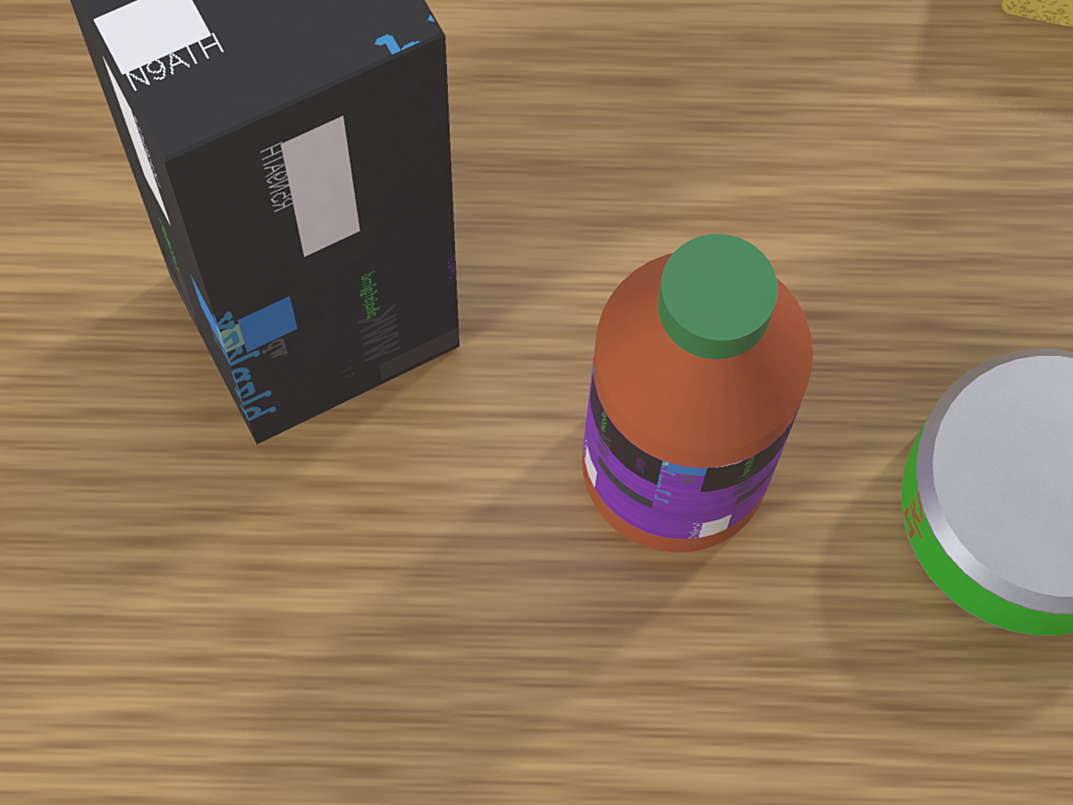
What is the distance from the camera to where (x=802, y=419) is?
26.28 inches

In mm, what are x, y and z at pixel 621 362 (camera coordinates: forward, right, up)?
(560, 23, 11)

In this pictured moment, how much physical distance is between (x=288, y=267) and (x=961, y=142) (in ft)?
0.859

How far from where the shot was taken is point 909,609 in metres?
0.646

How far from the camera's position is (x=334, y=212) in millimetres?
543

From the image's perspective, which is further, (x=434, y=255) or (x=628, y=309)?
(x=434, y=255)

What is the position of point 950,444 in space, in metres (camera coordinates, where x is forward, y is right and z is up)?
(0.628, 0.126, -0.013)

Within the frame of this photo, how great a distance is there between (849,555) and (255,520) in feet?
0.615

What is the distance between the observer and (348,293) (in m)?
0.593

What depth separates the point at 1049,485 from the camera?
24.57 inches

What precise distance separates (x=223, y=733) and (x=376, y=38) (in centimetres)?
24.0

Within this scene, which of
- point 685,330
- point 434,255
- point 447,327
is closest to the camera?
point 685,330

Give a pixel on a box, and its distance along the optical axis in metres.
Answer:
[291,185], 0.518 metres

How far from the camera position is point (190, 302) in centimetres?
63.9

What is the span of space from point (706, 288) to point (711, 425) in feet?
0.140

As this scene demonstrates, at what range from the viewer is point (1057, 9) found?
711mm

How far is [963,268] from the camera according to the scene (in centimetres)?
68.7

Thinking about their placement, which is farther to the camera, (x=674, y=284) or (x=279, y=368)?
(x=279, y=368)
